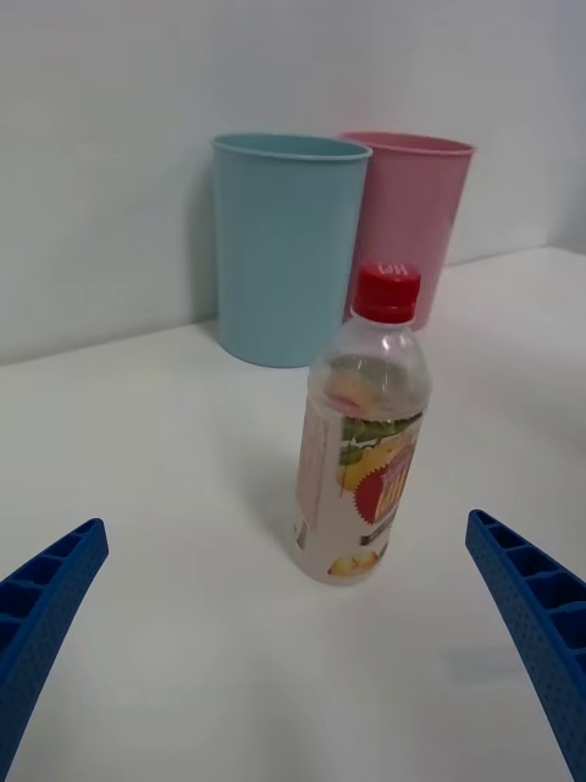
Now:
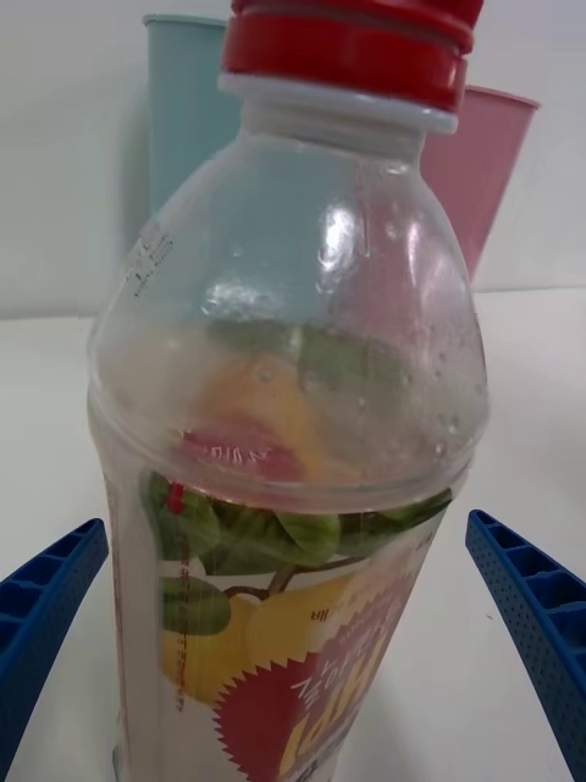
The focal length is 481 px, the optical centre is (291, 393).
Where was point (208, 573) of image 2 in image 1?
[357, 442]
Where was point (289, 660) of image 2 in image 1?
[380, 467]
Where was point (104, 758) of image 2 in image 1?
[285, 553]
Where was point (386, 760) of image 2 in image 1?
[410, 543]
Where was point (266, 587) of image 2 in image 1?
[374, 443]
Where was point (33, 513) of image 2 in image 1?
[198, 460]
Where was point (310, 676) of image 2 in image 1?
[386, 473]
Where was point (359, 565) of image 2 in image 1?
[398, 434]
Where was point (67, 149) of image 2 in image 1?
[148, 218]
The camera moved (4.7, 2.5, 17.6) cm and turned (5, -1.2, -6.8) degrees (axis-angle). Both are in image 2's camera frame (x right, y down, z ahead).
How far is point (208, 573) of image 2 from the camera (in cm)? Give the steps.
In image 1: (357, 442)
Lens distortion: small
Without the rotation = (357, 442) rotated by (-5, 1.2, 6.8) degrees = (359, 493)
Shift in x = 359 − 208 = 151 px
Pixels from centre = 359 − 291 = 68 px
Depth = (focal length × move right − pixels from centre × move ahead) / shift = (481 × 4.7 − 68 × 17.6) / 151 = (2260.7 − 1196.8) / 151 = 1063.9 / 151 = 7.0 cm
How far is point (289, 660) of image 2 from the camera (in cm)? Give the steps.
In image 1: (380, 467)
Lens distortion: small
Without the rotation = (380, 467) rotated by (-5, 1.2, 6.8) degrees = (380, 522)
Shift in y = 522 − 660 = -138 px
Pixels from centre = 522 − 393 = 129 px
Depth = (focal length × move down − pixels from centre × move ahead) / shift = (481 × 2.5 − 129 × 17.6) / (-138) = (1202.5 − 2270.4) / (-138) = -1067.9 / (-138) = 7.7 cm
